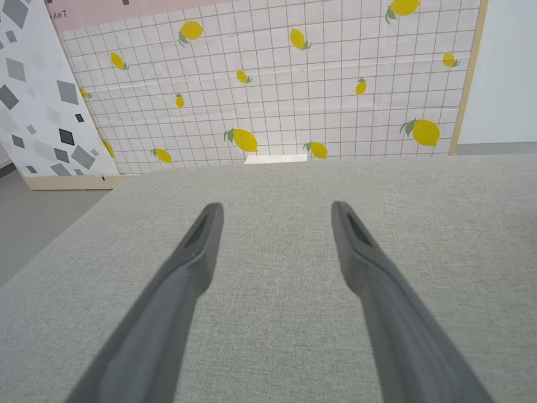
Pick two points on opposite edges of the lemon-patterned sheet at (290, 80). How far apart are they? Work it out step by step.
Real size ≈ 126.7 cm
Endpoints: (81, 93), (465, 70)
Size in the image = √((465 - 81)² + (93 - 70)²) = 385 px
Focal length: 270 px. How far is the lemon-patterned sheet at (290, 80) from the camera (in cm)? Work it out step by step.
Depth = focal length · real size / size in the image = 270 · 126.7 / 385 = 88.9 cm
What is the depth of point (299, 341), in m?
0.19
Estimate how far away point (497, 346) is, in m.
0.17
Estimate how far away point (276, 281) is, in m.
0.24
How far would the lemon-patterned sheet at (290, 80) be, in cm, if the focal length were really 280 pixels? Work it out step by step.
Depth = focal length · real size / size in the image = 280 · 126.7 / 385 = 92.1 cm
